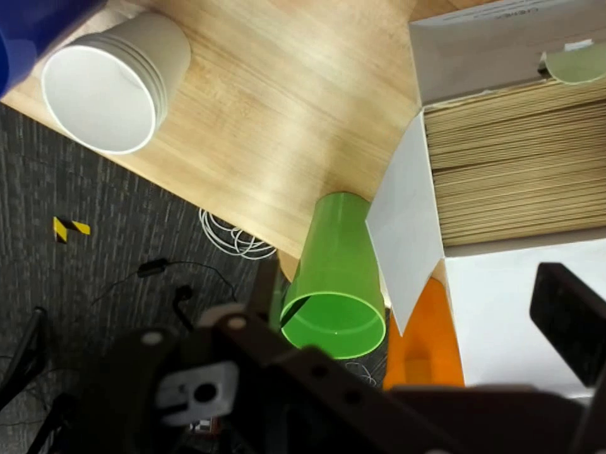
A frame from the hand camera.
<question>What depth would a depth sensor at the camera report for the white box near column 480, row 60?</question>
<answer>272 mm.</answer>
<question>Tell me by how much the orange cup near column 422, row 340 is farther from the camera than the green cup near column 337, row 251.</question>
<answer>70 mm.</answer>
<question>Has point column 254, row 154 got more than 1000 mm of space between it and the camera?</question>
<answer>No.</answer>
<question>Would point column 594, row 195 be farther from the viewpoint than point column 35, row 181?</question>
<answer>No.</answer>
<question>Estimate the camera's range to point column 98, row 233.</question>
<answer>1921 mm.</answer>
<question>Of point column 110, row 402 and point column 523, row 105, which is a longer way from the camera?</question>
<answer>Point column 523, row 105.</answer>
